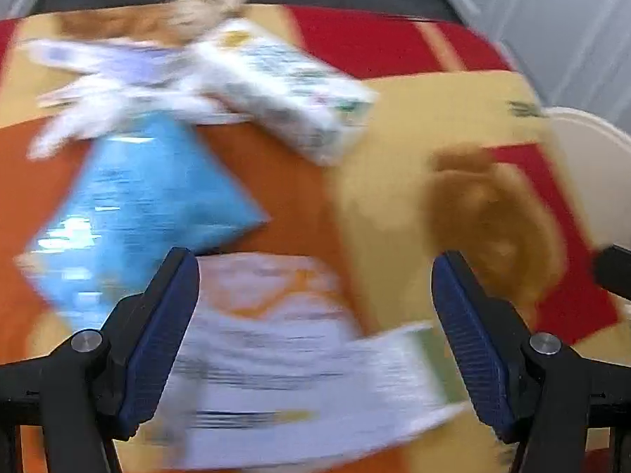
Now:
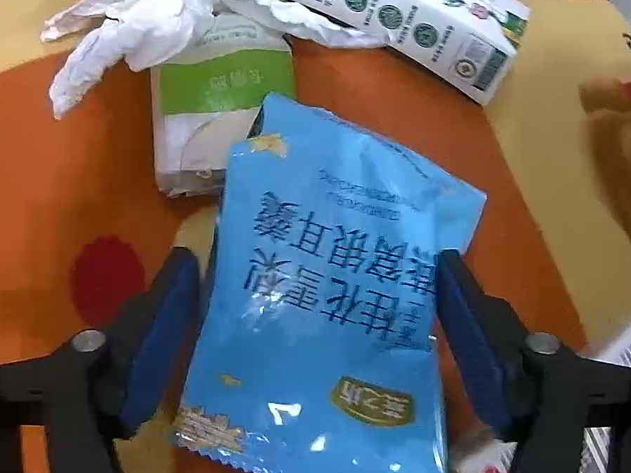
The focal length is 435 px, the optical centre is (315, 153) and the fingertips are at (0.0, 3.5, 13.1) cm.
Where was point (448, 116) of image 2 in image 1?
[294, 176]
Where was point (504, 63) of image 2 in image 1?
[338, 137]
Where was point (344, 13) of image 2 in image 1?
[230, 97]
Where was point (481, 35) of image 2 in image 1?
[308, 119]
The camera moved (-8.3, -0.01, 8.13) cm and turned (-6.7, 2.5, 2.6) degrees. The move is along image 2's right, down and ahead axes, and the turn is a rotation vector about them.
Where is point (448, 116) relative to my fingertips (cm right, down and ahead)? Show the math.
Match in image 1: (294, 176)
Lens distortion: small
Without the rotation = (294, 176) rotated by (6.7, -2.5, -2.6) degrees = (275, 126)
Disparity in x = 275 − 448 = -173 px
Pixels from centre = 275 − 315 = -40 px
Depth = (focal length × move right − pixels from centre × move ahead) ÷ disparity = (435 × (-8.3) − (-40) × 8.13) ÷ (-173) = (-3610.5 − (-325.2)) ÷ (-173) = -3285.3 ÷ (-173) = 19.0 cm
Right of the camera ≈ 6.1 cm
Down from the camera ≈ -1.7 cm
Offset = (right, down, depth) − fingertips = (6.1, -1.7, 19.0) − (0.0, 3.5, 13.1) = (6.1, -5.2, 5.9) cm
Between the fingers? no
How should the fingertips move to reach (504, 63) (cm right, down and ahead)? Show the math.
Match in image 1: (338, 137)
Lens distortion: too large to triangulate
Depth ≈ 16.8 cm
Right of the camera ≈ 8.0 cm
Down from the camera ≈ -3.8 cm
Offset = (right, down, depth) − fingertips = (8.0, -3.8, 16.8) − (0.0, 3.5, 13.1) = (8.0, -7.3, 3.7) cm
Between the fingers? no
